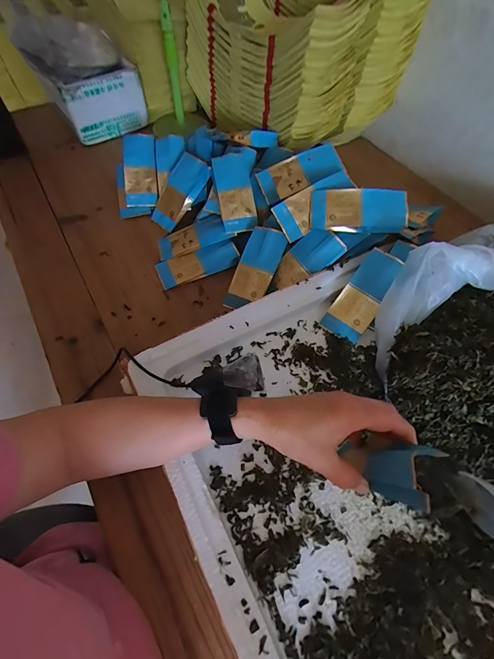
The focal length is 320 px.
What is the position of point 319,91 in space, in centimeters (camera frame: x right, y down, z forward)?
(11.7, -38.1, 51.0)

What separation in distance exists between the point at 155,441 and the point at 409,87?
0.736 meters

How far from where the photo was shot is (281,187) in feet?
1.640

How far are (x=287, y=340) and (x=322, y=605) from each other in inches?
10.95

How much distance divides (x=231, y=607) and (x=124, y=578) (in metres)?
0.123

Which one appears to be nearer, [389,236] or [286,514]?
[286,514]

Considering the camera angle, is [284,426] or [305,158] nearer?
[284,426]

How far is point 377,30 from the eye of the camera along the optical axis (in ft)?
1.591

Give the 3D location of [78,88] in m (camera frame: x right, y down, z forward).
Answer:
(-0.315, -0.450, 0.596)

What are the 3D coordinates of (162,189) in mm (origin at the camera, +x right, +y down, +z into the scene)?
(-151, -250, 570)

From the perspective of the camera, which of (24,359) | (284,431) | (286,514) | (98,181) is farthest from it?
(24,359)

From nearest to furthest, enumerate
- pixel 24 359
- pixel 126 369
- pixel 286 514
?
pixel 286 514
pixel 126 369
pixel 24 359

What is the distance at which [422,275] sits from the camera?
0.365 m

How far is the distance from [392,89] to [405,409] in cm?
60.1

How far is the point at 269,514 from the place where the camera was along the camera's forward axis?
1.084 ft

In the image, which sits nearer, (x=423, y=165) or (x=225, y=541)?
(x=225, y=541)

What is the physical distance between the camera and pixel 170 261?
0.517 meters

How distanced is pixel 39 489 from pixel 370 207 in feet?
1.629

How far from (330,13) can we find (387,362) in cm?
46.7

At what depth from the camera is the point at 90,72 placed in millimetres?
592

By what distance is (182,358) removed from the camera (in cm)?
39.6

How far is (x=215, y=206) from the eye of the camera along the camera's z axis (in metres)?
0.536

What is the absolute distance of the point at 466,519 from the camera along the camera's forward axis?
0.321 metres
